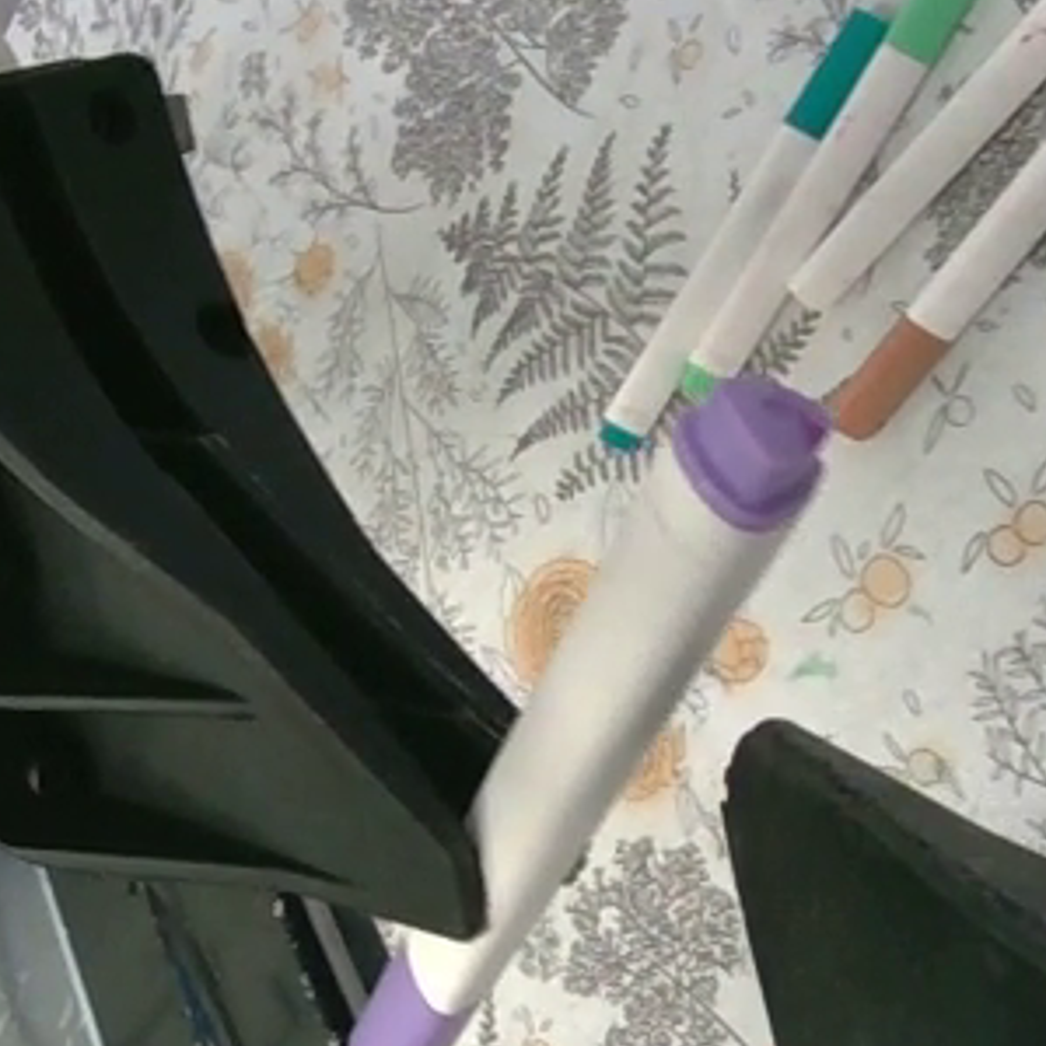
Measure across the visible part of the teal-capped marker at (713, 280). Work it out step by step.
Physical size ≈ 12.2 cm
Edge pixels: (611, 450), (874, 16)
Size in pixels = √((874 − 611)² + (450 − 16)²) = 507 px
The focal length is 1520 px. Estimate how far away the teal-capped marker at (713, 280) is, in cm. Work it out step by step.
Depth = focal length × physical size / size in pixels = 1520 × 12.2 / 507 = 36.6 cm
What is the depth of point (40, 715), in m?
0.207
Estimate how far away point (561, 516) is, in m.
0.428
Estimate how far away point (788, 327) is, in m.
0.375
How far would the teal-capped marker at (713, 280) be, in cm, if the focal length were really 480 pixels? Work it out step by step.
Depth = focal length × physical size / size in pixels = 480 × 12.2 / 507 = 11.6 cm
